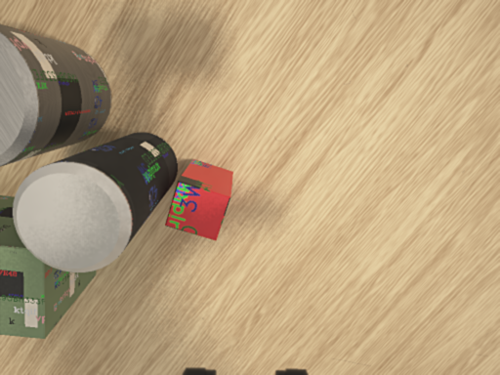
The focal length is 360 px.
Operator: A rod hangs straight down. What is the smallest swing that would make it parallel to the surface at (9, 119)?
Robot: 90°.
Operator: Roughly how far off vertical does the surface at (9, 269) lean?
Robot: 90°.
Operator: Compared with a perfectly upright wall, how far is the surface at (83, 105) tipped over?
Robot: 0°.
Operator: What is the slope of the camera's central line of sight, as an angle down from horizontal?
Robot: 75°.
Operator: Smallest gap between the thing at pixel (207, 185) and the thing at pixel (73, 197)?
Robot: 0.3 inches.
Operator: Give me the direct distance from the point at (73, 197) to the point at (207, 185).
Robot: 3.4 inches.
